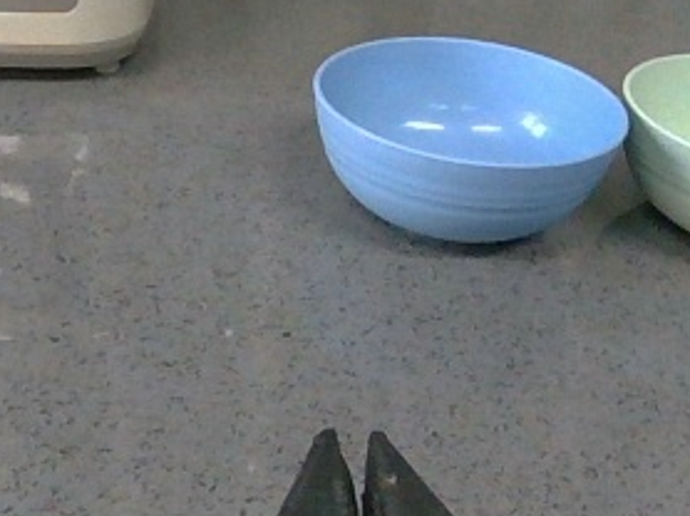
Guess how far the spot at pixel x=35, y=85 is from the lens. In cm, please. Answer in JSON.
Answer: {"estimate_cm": 53.7}
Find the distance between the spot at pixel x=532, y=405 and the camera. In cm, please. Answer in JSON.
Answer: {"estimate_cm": 35.0}
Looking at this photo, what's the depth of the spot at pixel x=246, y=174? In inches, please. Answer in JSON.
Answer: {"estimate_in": 18.5}
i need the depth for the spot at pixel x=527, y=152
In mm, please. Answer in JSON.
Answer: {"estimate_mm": 478}
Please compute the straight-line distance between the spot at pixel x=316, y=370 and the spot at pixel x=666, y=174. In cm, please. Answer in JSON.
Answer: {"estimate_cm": 18.1}
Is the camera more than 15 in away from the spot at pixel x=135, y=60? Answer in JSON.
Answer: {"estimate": true}
